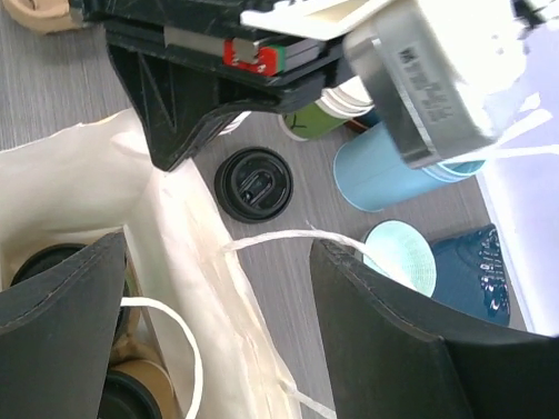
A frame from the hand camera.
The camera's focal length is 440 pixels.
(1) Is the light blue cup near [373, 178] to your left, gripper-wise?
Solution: no
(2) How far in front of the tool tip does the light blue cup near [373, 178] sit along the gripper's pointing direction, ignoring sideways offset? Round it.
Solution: ~0.28 meters
